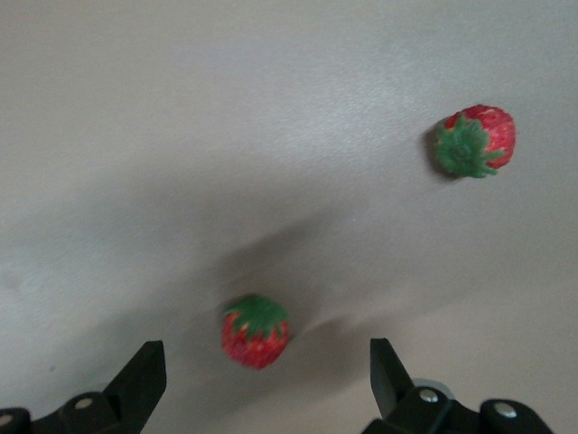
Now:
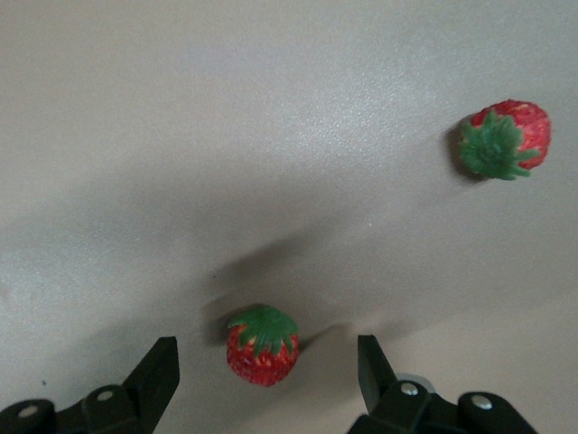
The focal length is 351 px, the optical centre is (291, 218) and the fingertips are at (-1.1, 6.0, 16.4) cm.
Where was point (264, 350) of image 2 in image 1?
[255, 335]
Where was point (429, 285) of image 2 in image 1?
[409, 275]
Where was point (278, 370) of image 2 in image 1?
[269, 353]
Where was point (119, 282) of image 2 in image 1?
[121, 275]
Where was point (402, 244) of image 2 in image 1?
[383, 238]
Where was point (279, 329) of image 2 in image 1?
[269, 316]
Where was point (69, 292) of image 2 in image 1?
[75, 284]
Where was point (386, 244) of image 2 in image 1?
[368, 238]
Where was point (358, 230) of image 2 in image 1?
[343, 225]
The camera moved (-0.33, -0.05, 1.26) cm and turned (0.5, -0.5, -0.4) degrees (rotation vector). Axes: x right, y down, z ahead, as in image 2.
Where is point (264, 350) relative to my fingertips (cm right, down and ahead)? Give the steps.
Same point in image 1: (255, 335)
Lens distortion: small
Corrected for the turn = (255, 335) rotated by (-0.5, 0.5, 0.4) degrees = (257, 338)
Parallax in y = 338 − 350 = -12 px
Pixels from centre = 338 − 218 = 120 px
Depth = (focal length × move down − pixels from centre × move ahead) / parallax = (351 × (-0.05) − 120 × 1.26) / (-12) = (-17.55 − 151.2) / (-12) = -168.75 / (-12) = 14.1 cm
Right of the camera = (x − centre x) × depth / focal length = (264 − 291) × 14.1 / 351 = -1.1 cm
Down from the camera = (y − centre y) × depth / focal length = (350 − 218) × 14.1 / 351 = 5.3 cm
From the fingertips = (right, down, depth) − fingertips = (-1.1, 5.3, 14.1) − (-1.1, 6.0, 16.4) = (0.0, -0.7, -2.3) cm
Between the fingers? yes
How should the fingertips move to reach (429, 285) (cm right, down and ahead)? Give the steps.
Same point in image 1: (409, 275)
Lens distortion: small
Corrected for the turn = (409, 275) rotated by (-0.5, 0.5, 0.4) degrees = (412, 279)
Parallax in x = 412 − 429 = -17 px
Pixels from centre = 412 − 291 = 121 px
Depth = (focal length × move right − pixels from centre × move ahead) / parallax = (351 × (-0.33) − 121 × 1.26) / (-17) = (-115.83 − 152.46) / (-17) = -268.29 / (-17) = 15.8 cm
Right of the camera = (x − centre x) × depth / focal length = (429 − 291) × 15.8 / 351 = 6.2 cm
Down from the camera = (y − centre y) × depth / focal length = (285 − 218) × 15.8 / 351 = 3.0 cm
From the fingertips = (right, down, depth) − fingertips = (6.2, 3.0, 15.8) − (-1.1, 6.0, 16.4) = (7.3, -3.0, -0.6) cm
Between the fingers? no
